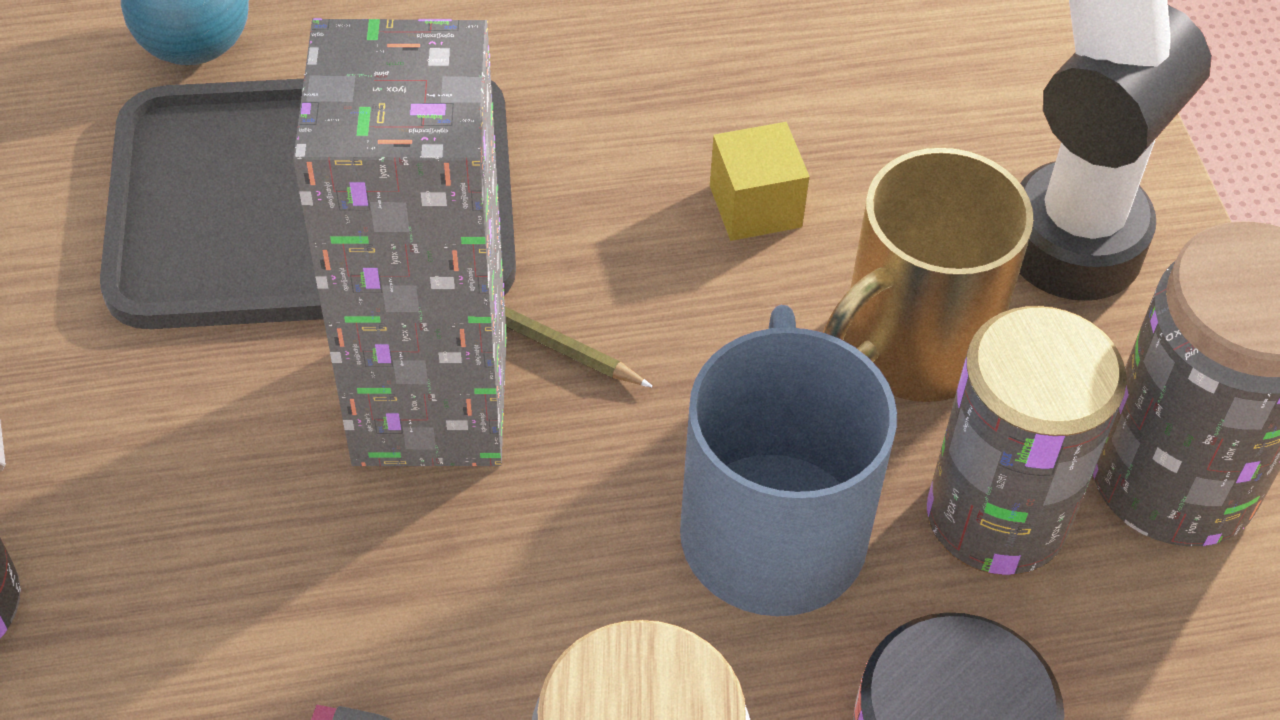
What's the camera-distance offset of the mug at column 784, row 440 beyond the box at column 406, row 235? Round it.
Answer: 0.13 meters
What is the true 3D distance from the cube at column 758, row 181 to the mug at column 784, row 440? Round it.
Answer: 0.14 meters
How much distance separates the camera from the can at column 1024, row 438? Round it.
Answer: 0.75 meters
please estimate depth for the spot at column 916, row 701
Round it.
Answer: 0.77 meters
